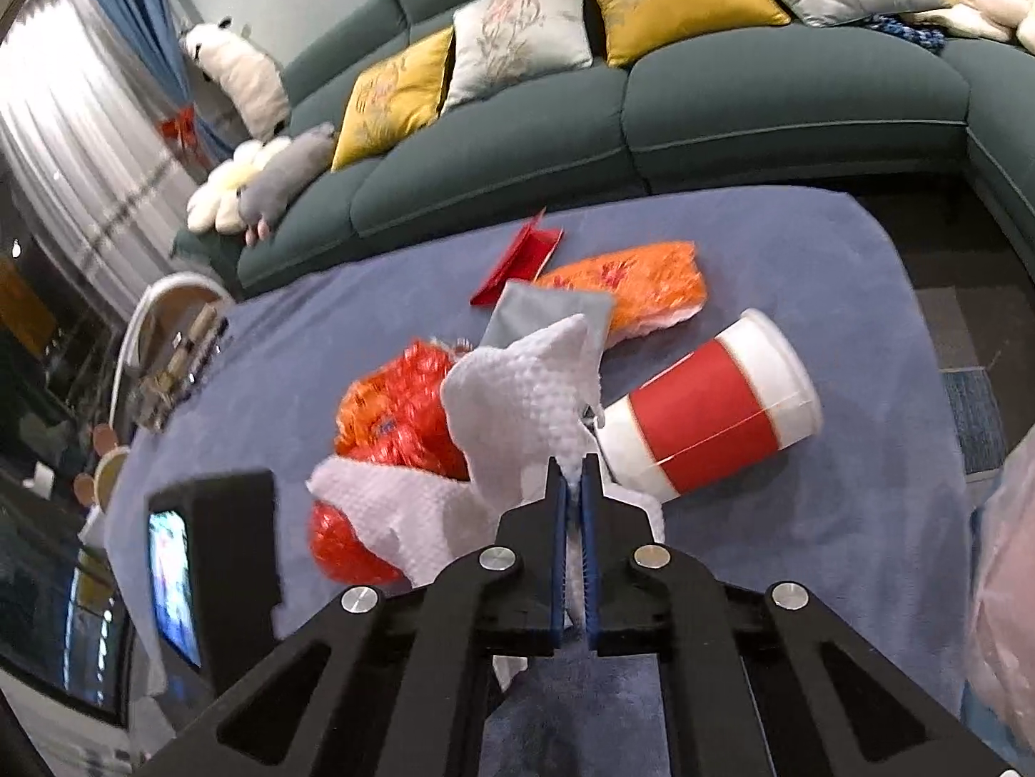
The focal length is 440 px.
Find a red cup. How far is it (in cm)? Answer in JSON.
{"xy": [707, 418], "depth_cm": 16.7}
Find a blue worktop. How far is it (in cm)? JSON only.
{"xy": [820, 281], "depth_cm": 24.8}
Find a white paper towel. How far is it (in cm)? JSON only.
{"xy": [527, 404], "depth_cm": 14.1}
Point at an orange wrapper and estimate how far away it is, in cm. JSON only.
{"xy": [634, 281], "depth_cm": 26.9}
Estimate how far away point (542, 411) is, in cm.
13.8
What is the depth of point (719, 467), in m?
0.172
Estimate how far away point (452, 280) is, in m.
0.399
